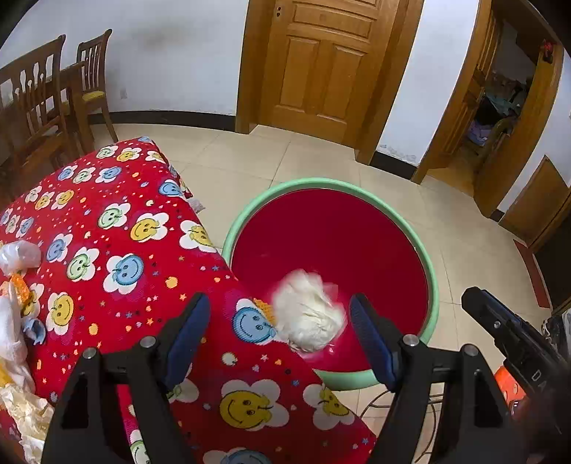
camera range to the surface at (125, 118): 1.47 metres
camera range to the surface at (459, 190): 1.61 metres
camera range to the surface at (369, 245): 0.32 metres
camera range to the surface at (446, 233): 1.15 metres
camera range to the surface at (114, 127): 1.45 metres
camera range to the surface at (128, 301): 0.13 metres
